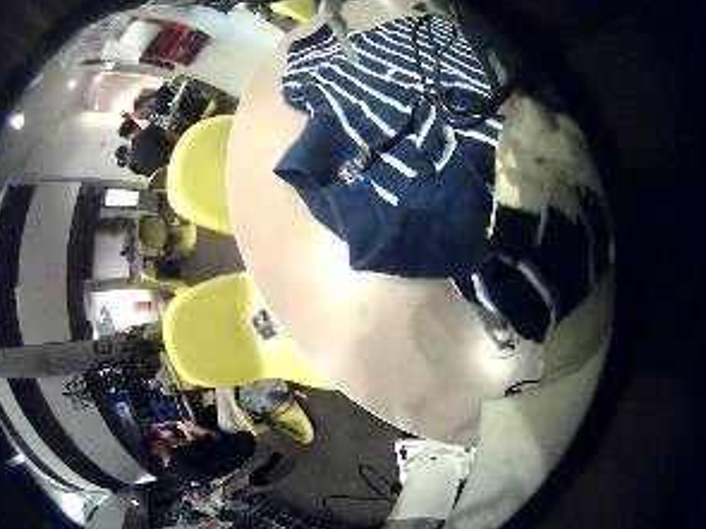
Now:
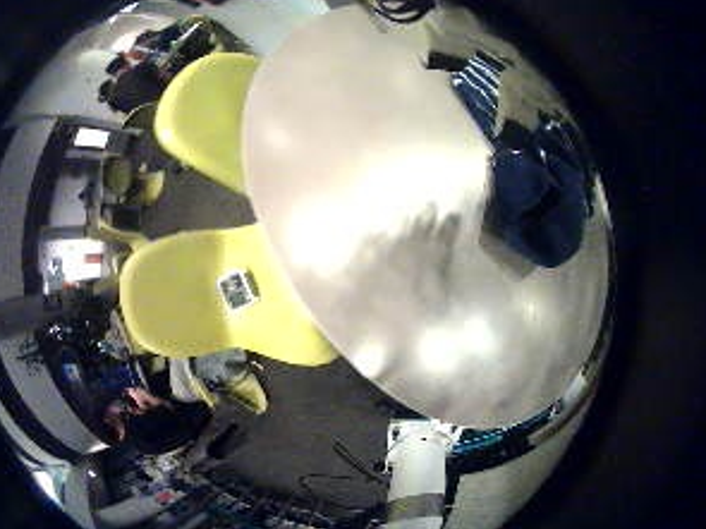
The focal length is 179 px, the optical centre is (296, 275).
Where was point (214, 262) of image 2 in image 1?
[244, 300]
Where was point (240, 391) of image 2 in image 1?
[285, 421]
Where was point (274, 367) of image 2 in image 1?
[314, 395]
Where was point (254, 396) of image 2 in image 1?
[300, 425]
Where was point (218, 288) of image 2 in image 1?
[250, 323]
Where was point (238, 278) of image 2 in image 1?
[265, 313]
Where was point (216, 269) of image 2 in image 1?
[247, 306]
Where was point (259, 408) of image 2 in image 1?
[306, 437]
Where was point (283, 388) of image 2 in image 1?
[327, 417]
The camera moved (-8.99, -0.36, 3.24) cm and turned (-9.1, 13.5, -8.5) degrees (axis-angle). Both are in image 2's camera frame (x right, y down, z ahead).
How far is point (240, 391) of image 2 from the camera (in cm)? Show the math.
Same point in image 1: (285, 421)
Lens distortion: too large to triangulate
Depth ≈ 123.9 cm
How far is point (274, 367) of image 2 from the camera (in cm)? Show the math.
Same point in image 1: (314, 395)
Lens distortion: too large to triangulate
Depth ≈ 122.1 cm
